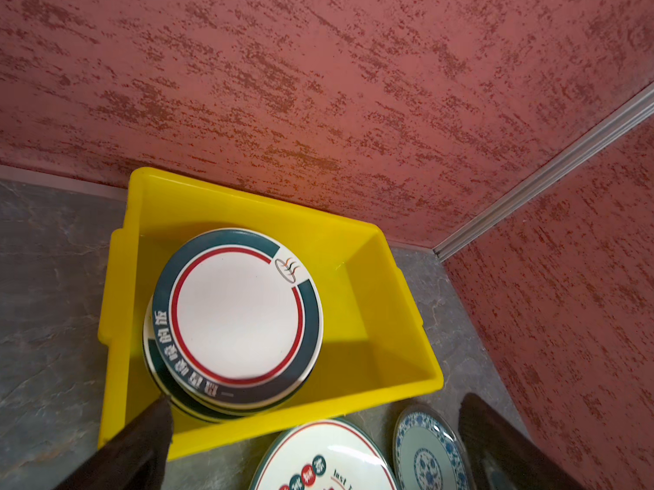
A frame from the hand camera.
> Is the yellow bin located at column 378, row 366 left or right of the robot hand?
right
> Tell me if the top plate located at column 237, row 308 is further right than the fingers.
no
> Question for the scene: gripper goes 200 mm ahead in its facing direction — is the yellow bin located at column 378, row 366 still beyond it?
yes
> The top plate located at column 237, row 308 — depth?
roughly 325 mm
